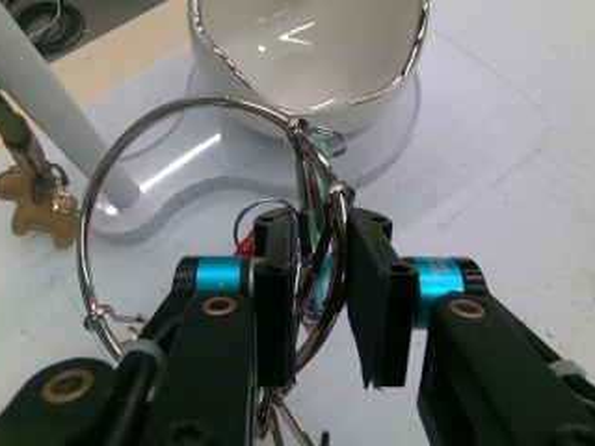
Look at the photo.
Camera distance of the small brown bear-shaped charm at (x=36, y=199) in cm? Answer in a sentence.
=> It's roughly 24.1 centimeters from the lens.
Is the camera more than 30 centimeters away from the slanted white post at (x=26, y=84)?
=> no
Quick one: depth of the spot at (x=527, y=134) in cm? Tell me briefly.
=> Looks like 29.1 centimeters.
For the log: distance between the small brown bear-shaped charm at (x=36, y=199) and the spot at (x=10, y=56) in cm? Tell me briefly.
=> 12.0 centimeters
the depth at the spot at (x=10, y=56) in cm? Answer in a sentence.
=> That's 14.5 centimeters.
